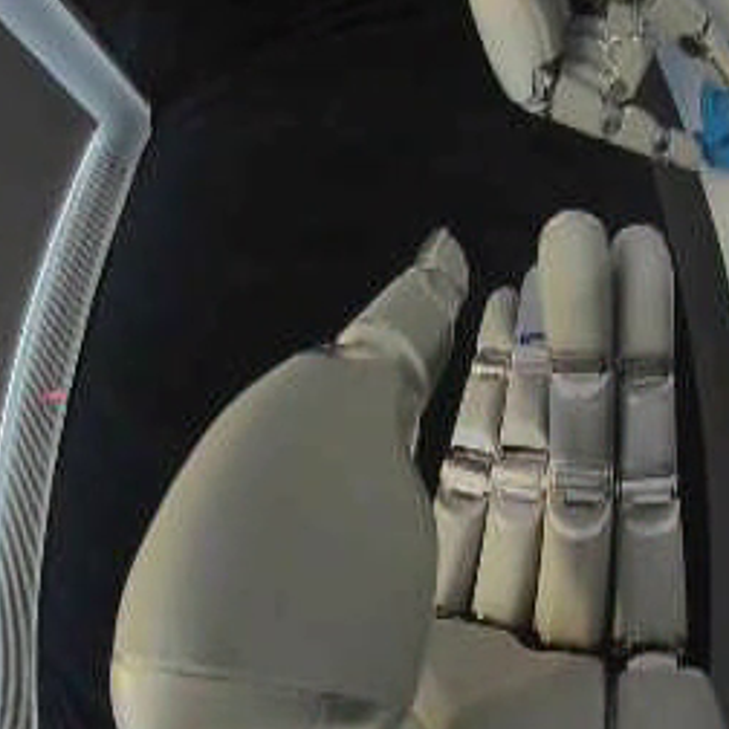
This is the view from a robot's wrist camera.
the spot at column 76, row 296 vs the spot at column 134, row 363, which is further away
the spot at column 76, row 296
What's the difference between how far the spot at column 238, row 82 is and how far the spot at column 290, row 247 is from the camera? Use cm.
approx. 40.9 cm
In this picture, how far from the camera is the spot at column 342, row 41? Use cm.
approx. 112.5 cm
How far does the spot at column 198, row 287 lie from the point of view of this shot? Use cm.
approx. 108.7 cm
